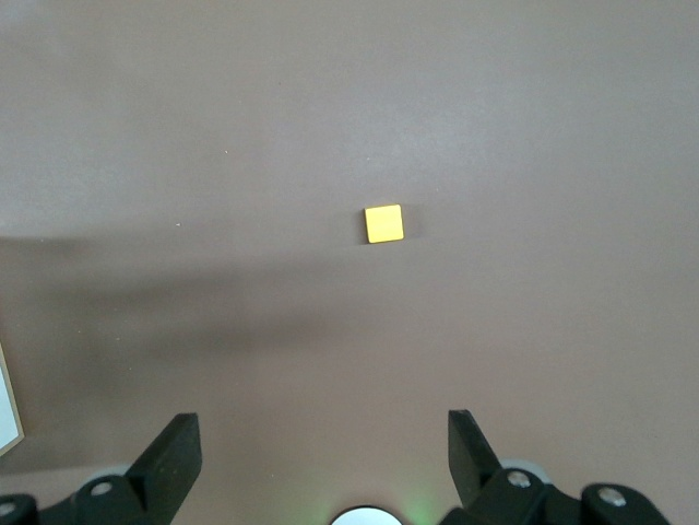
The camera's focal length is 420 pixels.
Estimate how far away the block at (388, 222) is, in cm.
63.0
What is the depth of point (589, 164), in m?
0.64
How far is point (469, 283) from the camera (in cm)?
67.4
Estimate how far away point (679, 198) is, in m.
0.65
